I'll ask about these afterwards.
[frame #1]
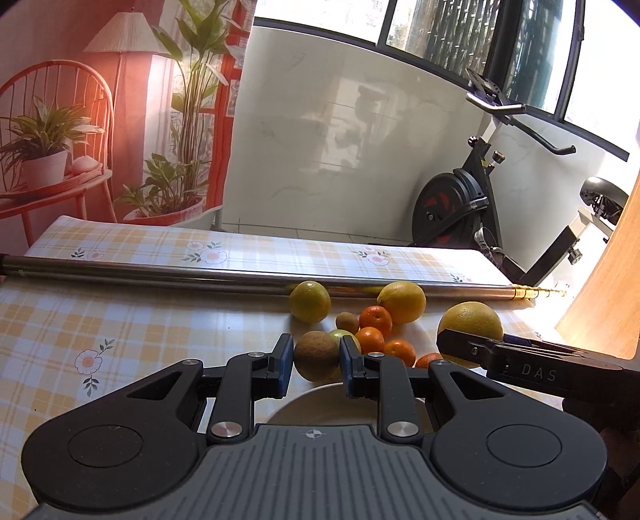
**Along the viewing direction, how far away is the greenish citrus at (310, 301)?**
Approx. 32.4 cm.

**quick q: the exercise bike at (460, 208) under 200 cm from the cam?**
Yep.

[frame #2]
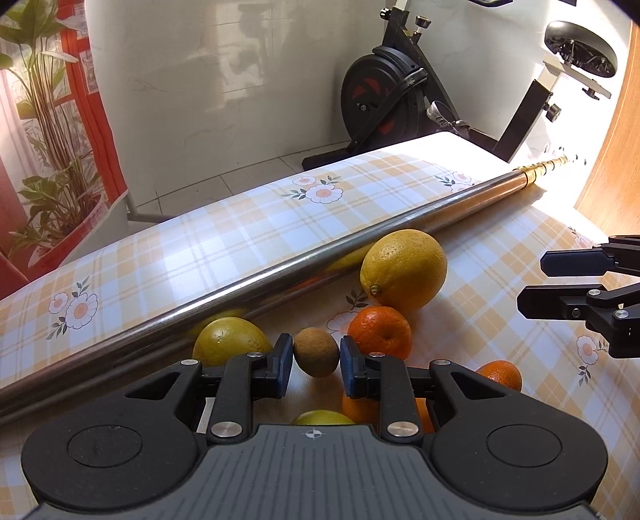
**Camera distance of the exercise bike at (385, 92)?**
Approx. 96.9 cm.

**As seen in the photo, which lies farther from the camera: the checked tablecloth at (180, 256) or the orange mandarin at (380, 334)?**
The checked tablecloth.

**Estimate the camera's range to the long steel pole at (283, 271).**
Approx. 19.9 cm.

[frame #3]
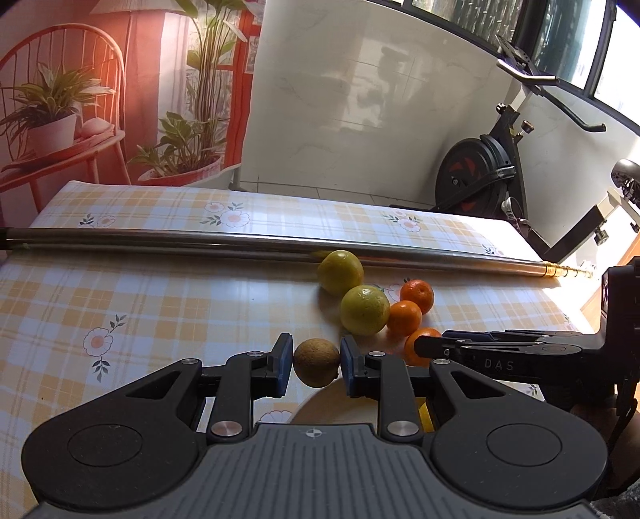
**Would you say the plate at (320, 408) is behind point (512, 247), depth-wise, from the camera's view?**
Nope.

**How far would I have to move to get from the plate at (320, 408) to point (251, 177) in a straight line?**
Approx. 136.7 cm.

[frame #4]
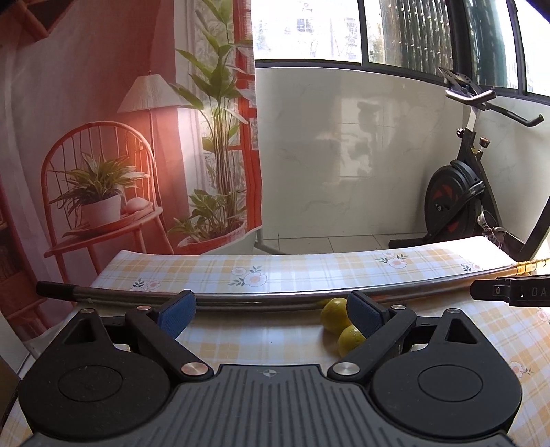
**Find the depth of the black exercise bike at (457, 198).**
Approx. 100.5 cm.

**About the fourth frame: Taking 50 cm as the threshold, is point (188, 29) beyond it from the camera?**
Yep.

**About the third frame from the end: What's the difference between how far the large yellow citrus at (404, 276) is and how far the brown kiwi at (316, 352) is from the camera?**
Approx. 3.7 cm.

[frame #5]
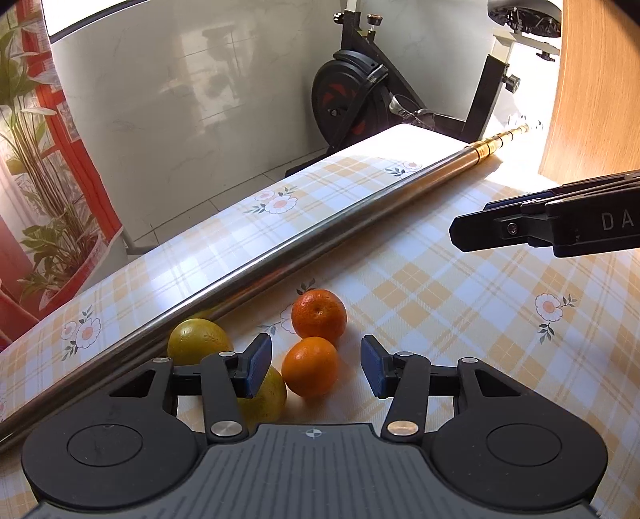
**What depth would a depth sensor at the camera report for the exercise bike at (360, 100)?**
Approx. 97.6 cm.

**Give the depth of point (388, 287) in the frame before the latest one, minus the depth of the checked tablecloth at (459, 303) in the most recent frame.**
12.6 cm.

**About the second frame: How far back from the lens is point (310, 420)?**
Approx. 12.2 cm.

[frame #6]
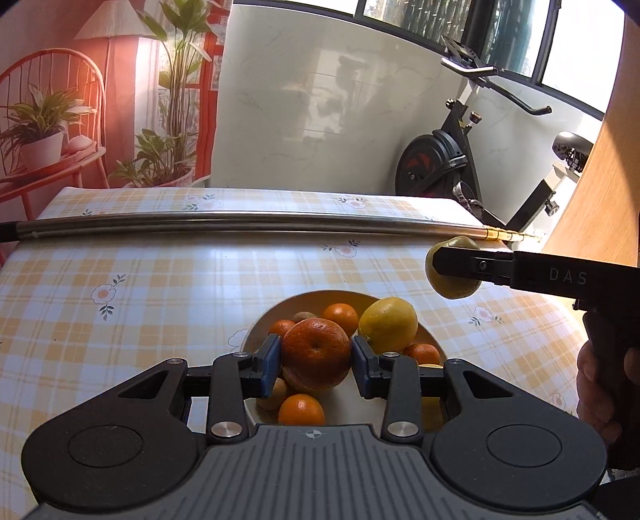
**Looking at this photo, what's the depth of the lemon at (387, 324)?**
Approx. 25.3 cm.

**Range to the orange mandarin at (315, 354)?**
Approx. 12.5 cm.

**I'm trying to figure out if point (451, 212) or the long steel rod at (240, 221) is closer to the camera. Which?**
The long steel rod at (240, 221).

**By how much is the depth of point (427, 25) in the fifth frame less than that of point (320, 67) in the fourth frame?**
29.8 cm.

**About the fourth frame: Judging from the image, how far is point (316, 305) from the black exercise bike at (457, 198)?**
Approx. 110.5 cm.

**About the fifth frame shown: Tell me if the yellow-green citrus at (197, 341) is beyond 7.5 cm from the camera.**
Yep.

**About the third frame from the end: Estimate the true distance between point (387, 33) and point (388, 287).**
Approx. 164.8 cm.

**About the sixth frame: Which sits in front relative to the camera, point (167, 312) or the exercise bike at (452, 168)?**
Point (167, 312).

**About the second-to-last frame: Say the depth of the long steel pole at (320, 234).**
Approx. 26.6 cm.

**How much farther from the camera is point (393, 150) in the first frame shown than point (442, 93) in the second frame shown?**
62.8 cm.

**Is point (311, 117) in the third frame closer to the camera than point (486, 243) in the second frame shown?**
Nope.

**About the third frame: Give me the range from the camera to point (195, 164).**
Approx. 94.2 cm.

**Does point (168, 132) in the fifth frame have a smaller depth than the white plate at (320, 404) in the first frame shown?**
Nope.

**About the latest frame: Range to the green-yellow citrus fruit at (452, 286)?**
Approx. 19.0 cm.

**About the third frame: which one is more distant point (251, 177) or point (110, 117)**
Point (251, 177).

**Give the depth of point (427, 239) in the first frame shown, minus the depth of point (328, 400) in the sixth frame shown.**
112.8 cm.

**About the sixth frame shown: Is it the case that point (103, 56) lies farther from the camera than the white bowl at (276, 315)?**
Yep.

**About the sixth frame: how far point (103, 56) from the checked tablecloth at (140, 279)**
Approx. 75.7 cm.

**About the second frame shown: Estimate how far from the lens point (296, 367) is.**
Approx. 18.1 cm.

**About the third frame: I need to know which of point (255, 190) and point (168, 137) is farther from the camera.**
Point (255, 190).

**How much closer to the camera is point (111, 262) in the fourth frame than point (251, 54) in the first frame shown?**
52.5 cm.

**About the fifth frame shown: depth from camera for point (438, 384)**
Approx. 8.9 cm.

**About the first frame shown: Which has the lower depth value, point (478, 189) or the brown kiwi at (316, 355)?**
The brown kiwi at (316, 355).

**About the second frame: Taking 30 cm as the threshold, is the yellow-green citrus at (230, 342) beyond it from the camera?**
Nope.

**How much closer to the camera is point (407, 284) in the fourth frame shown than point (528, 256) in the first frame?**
73.8 cm.

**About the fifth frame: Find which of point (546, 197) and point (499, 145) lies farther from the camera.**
Point (499, 145).

